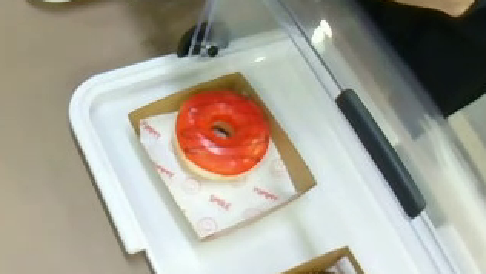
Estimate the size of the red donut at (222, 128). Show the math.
Actual span ≈ 8.8 cm
Opposite edges: (176, 134), (269, 134)
Span in the image = 269 − 176 = 93 px
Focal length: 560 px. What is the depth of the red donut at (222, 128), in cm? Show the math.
Depth = focal length × actual span / span in the image = 560 × 8.8 / 93 = 53.0 cm
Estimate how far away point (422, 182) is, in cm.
34.8
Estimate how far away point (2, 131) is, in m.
0.523
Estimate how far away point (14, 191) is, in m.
0.497
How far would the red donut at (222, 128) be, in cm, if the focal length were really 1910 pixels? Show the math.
Depth = focal length × actual span / span in the image = 1910 × 8.8 / 93 = 180.7 cm
